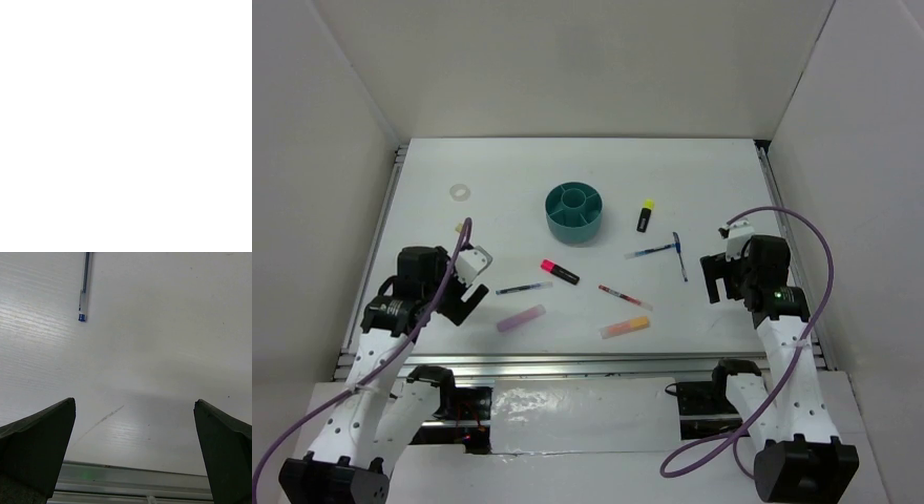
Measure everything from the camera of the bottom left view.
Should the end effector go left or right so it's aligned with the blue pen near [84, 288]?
left
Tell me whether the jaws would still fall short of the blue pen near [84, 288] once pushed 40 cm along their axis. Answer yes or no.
no
